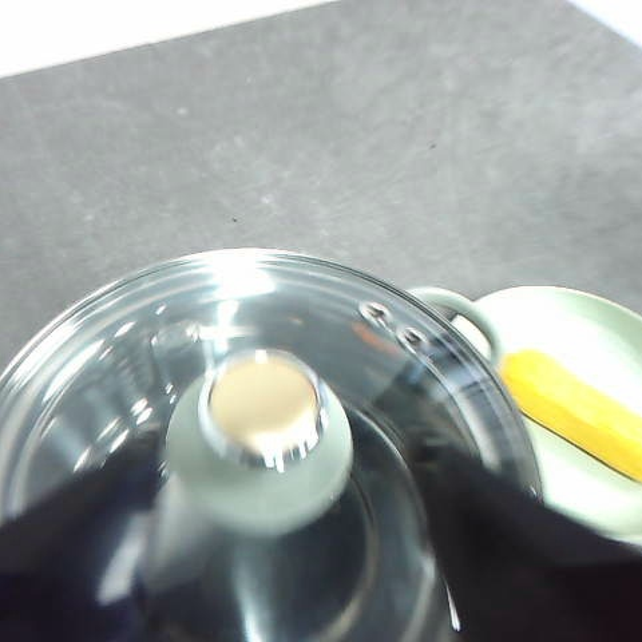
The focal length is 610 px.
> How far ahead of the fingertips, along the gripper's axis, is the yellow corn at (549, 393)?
around 25.0 cm
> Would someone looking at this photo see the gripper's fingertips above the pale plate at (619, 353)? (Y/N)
N
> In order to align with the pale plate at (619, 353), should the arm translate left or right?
right
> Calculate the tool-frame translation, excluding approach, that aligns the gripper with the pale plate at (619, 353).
right: 26.0 cm; down: 11.9 cm
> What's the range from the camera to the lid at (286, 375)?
around 21.6 cm
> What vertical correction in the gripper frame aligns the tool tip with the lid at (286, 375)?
down: 2.2 cm
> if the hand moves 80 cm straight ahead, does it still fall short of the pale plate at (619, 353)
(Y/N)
N
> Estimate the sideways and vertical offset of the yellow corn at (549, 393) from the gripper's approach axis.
right: 17.5 cm; down: 11.6 cm
